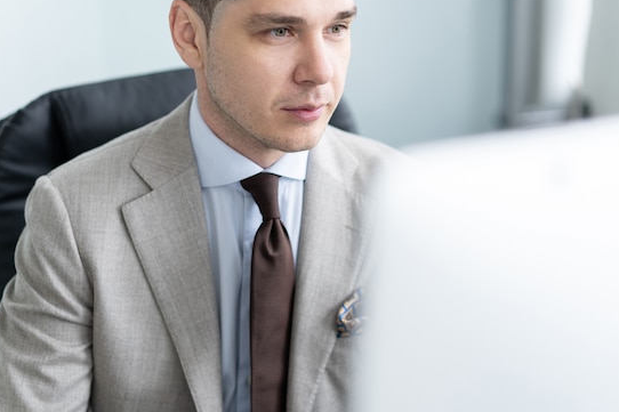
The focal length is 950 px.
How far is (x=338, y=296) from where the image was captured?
46.1 inches

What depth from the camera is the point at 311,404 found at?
116cm

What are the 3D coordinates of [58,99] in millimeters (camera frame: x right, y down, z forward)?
(-367, -156, 1380)

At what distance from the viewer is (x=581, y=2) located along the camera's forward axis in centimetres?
275

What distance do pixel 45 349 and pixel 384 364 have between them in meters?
0.59

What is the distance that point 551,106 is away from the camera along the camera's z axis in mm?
2879

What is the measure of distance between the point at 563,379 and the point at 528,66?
233 centimetres

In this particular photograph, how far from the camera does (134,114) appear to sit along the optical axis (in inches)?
55.8

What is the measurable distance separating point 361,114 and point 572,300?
88.9 inches

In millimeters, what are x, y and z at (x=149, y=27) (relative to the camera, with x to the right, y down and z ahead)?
(-421, -467, 2472)

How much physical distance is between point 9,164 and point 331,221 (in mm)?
487

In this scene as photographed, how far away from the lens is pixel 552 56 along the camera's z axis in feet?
9.32

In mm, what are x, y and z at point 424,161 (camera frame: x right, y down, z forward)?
(74, -29, 613)

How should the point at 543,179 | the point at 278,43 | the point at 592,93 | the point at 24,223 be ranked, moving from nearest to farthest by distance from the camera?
the point at 543,179
the point at 278,43
the point at 24,223
the point at 592,93

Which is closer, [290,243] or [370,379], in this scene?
[370,379]

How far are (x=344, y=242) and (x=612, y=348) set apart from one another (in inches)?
21.0

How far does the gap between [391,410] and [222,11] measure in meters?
0.59

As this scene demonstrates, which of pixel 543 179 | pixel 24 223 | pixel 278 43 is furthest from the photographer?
pixel 24 223

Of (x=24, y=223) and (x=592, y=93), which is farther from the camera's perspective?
(x=592, y=93)

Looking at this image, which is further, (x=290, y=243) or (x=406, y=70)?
(x=406, y=70)

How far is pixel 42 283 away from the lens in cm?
112

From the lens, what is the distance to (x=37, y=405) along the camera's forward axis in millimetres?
1112

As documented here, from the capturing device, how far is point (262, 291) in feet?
3.77
